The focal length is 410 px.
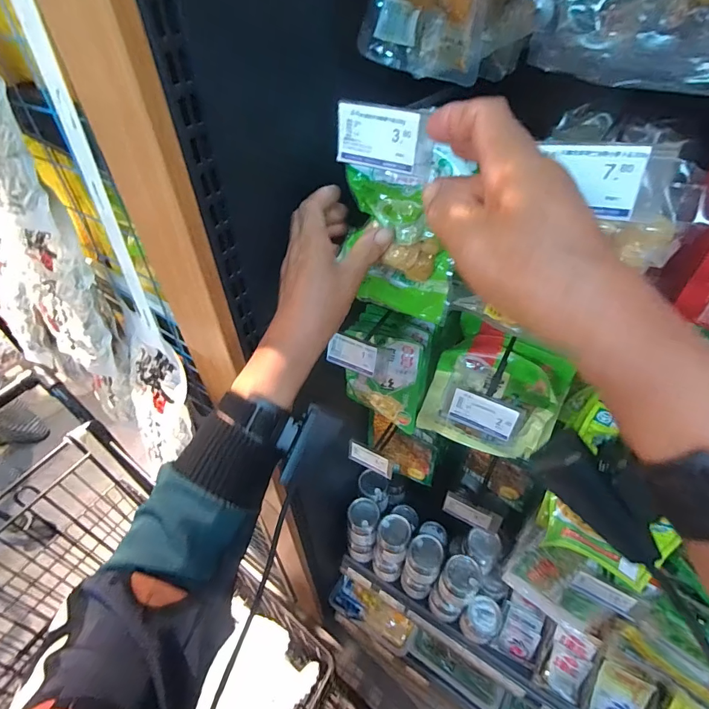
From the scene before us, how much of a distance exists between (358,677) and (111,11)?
4.937ft

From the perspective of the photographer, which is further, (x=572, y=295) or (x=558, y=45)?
(x=558, y=45)

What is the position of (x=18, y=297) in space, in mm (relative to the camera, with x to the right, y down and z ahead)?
(-497, -84, 608)

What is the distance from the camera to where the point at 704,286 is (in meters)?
0.308

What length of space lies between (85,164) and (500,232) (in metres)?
0.366

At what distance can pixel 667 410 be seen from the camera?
16.5 cm

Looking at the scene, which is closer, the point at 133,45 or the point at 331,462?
the point at 133,45

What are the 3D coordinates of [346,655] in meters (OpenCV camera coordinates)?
(-0.023, 0.898, 1.226)

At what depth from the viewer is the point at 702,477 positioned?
0.532ft

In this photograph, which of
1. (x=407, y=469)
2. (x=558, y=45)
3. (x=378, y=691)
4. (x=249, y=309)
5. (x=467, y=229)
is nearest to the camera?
(x=467, y=229)

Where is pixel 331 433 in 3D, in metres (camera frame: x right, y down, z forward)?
(-0.049, 0.168, 0.870)

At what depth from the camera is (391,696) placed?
117.0 cm

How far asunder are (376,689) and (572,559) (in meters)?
0.897

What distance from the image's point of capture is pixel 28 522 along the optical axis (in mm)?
1399

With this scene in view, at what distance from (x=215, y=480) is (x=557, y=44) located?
0.402 meters

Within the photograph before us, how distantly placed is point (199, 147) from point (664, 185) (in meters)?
0.355

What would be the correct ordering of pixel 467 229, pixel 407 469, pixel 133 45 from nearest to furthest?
pixel 467 229, pixel 133 45, pixel 407 469

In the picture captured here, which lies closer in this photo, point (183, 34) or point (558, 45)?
point (183, 34)

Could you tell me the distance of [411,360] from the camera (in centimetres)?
53.6

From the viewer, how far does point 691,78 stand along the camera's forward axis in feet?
0.852

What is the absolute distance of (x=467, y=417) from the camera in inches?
17.25

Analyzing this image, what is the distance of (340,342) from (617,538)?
336 millimetres

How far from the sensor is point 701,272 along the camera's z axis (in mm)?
306
